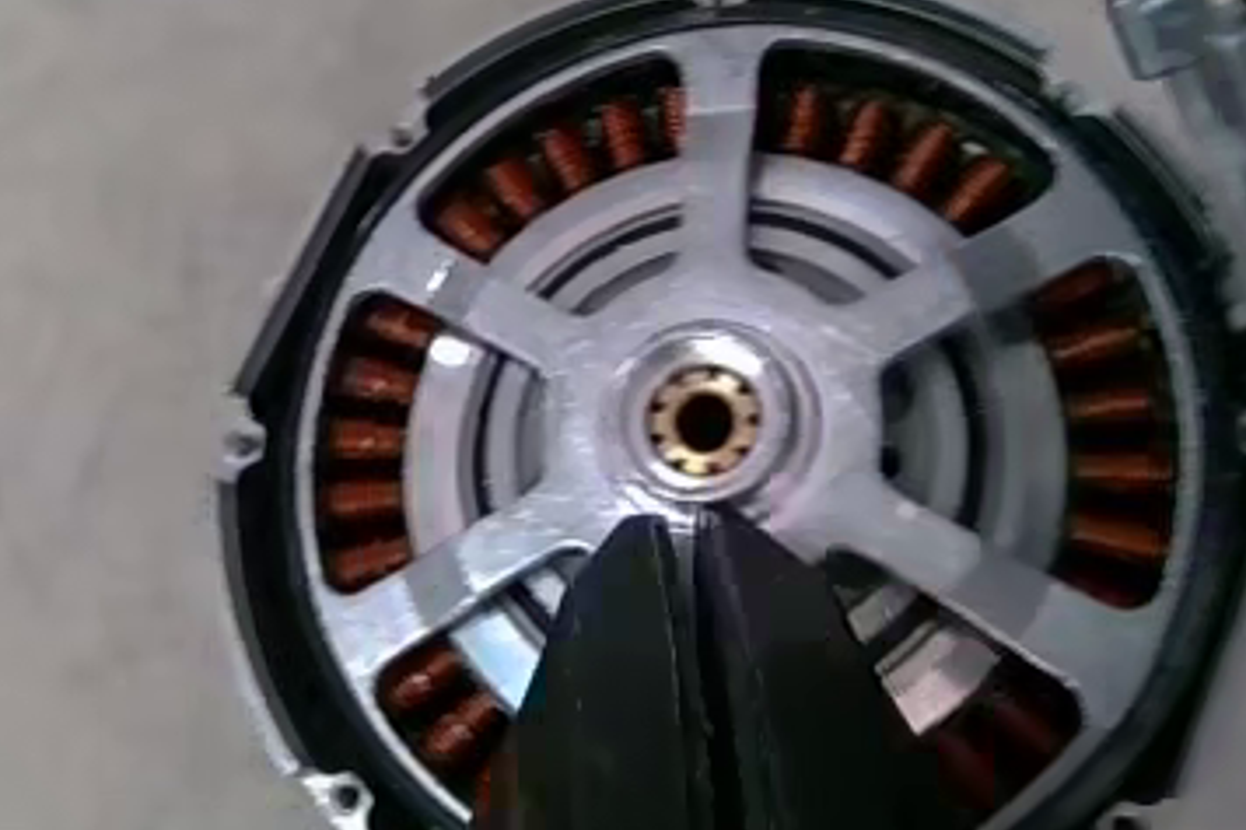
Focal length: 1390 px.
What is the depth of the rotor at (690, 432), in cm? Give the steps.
Real size ≈ 8.4 cm
Edge pixels: (248, 447), (1234, 414)
Apparent size = √((1234 - 248)² + (447 - 414)²) = 987 px
Depth = focal length × real size / apparent size = 1390 × 8.4 / 987 = 11.8 cm
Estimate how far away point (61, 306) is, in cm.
17.2
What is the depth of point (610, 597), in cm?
8.5
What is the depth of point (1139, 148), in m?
0.116
